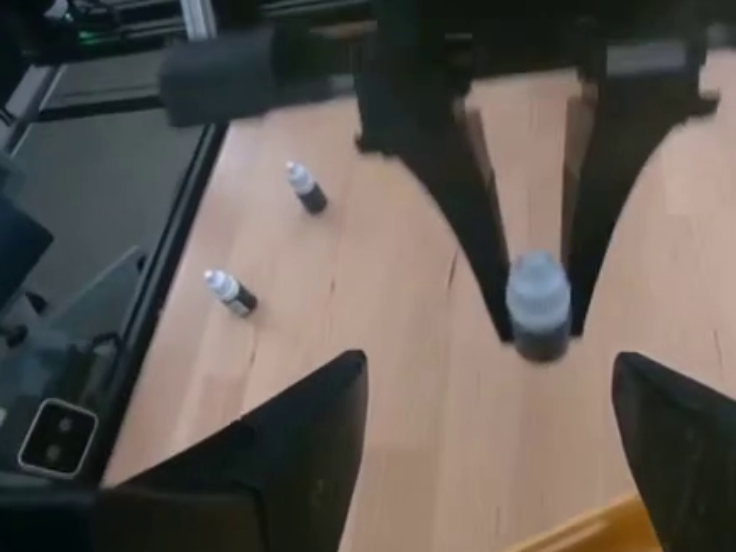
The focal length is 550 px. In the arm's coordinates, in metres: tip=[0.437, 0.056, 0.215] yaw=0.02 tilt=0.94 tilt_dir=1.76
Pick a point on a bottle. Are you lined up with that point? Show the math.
Bottle: pixel (236, 297)
Where the gripper would land if it went straight down: (559, 546)
Error right in the picture ≈ -0.205 m
Error up in the picture ≈ 0.162 m
Picture right, in the arm's axes = (cos(yaw), sin(yaw)) = (cos(0.02), sin(0.02)) = (1.000, 0.020)
Picture up, in the arm's axes = (-sin(yaw), cos(yaw)) = (-0.020, 1.000)
Move = error right · picture right + error up · picture up = -0.205 · (1.000, 0.020) + 0.162 · (-0.020, 1.000) = (-0.208, 0.158) m
New position = tip + move = (0.437, 0.056) + (-0.208, 0.158) = (0.229, 0.214) m
Length of the move = √((-0.208)² + 0.158²) = 0.261 m
Lined up (within 0.02 m)? 0.261 ≥ 0.02, so no
